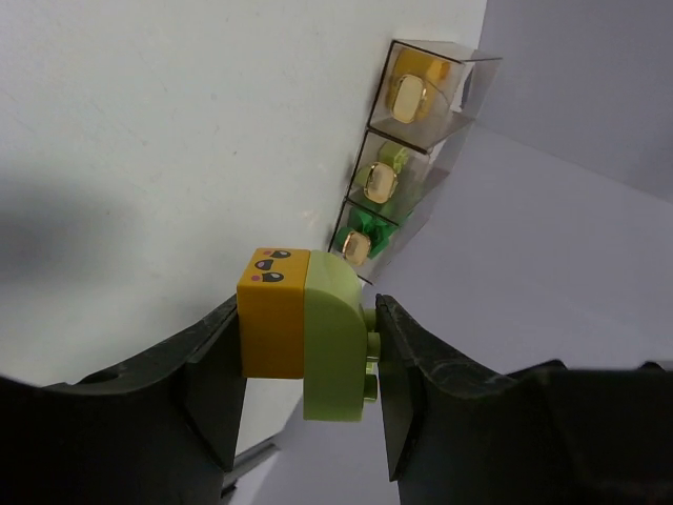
Q1. camera to the orange-yellow face brick at x=269, y=289 distance pls
Round it.
A1. 5 inches

Q2. 0.32 inches: is the orange-yellow face brick at x=269, y=289 wider than that?
A2. yes

